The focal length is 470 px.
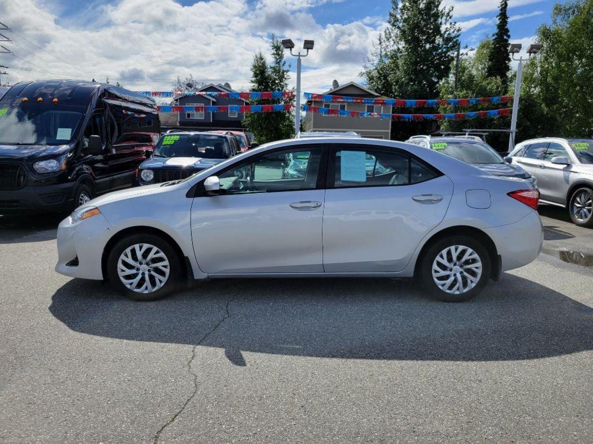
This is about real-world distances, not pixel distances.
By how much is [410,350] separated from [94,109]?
8424 millimetres

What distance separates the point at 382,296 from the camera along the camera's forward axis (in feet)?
16.1

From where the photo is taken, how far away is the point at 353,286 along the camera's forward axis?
5223 mm

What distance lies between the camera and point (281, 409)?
2.83m

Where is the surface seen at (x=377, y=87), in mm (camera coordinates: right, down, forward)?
(8581, -14302, 50094)

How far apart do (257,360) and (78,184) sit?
22.1ft

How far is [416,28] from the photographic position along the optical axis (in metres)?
46.3

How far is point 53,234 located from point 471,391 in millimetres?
7420

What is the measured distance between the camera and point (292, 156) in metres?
4.75

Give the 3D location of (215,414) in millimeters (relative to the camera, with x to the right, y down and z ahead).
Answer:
(-475, 1134, 2775)

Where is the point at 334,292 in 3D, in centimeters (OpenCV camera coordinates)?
(40, 75, 502)

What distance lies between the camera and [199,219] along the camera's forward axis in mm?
4531

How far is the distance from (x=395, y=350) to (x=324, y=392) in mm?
868

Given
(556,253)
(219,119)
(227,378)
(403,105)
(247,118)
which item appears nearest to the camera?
(227,378)

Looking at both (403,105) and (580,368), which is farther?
(403,105)

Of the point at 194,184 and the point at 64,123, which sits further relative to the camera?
the point at 64,123

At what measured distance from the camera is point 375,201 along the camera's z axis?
179 inches

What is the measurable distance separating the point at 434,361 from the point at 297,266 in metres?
1.64

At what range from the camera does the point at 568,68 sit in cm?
3562

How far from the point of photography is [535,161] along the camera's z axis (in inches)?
416

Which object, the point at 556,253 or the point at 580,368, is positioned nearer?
the point at 580,368

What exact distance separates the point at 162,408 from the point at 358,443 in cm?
118

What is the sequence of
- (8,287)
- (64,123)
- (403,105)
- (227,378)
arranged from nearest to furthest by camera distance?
(227,378), (8,287), (64,123), (403,105)
